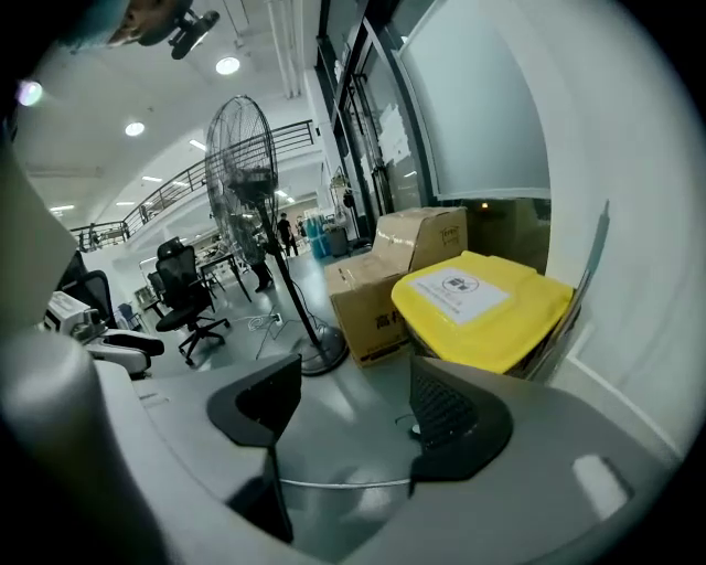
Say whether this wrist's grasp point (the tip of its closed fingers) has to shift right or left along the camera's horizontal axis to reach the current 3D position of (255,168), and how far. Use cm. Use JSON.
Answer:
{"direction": "left", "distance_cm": 43.0}

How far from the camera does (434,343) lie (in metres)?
0.278

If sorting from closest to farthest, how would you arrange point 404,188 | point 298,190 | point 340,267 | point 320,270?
point 340,267 → point 404,188 → point 320,270 → point 298,190

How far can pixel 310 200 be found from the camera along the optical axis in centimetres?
445.0

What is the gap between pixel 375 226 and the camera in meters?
2.661

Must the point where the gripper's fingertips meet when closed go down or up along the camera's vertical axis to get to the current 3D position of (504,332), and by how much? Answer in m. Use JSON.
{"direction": "down", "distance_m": 0.042}

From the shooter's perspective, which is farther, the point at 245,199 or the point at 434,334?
the point at 245,199

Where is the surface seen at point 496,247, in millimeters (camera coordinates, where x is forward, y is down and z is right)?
(936, -205, 980)

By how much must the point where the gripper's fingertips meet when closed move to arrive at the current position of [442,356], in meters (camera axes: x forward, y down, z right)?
(0.147, 0.085, 0.160)

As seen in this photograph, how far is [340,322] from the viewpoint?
0.724 meters

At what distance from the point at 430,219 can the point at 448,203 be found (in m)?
0.636

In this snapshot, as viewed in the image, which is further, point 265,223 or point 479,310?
point 265,223

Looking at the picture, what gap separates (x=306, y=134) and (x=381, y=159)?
3455mm

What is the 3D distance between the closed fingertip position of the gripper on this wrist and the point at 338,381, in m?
0.857

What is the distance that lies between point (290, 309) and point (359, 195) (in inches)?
91.65

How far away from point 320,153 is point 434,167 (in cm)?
399.9

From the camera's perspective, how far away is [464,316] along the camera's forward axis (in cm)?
27.1

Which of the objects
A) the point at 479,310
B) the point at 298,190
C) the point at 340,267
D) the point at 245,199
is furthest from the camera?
the point at 298,190

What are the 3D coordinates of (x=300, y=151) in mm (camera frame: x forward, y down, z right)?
(3594, -3247, -1394)

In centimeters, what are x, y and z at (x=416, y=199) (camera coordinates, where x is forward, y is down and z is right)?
(131.9, -67.9, 53.4)

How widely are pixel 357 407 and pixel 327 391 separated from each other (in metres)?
0.192

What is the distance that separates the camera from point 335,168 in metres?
3.107

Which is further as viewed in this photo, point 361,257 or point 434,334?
point 361,257

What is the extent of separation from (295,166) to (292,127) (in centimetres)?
108.6

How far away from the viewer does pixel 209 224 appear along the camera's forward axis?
372.0 cm

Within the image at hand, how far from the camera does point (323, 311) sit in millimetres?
1491

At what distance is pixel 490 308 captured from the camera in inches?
10.41
